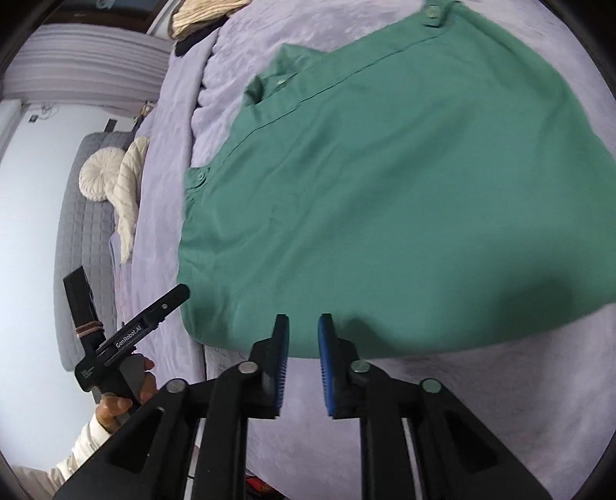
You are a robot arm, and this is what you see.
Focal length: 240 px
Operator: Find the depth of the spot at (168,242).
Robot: 16.5 inches
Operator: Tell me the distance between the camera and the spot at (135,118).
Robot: 54.9 inches
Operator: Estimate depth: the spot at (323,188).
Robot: 7.0 inches
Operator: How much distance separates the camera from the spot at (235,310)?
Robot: 9.3 inches
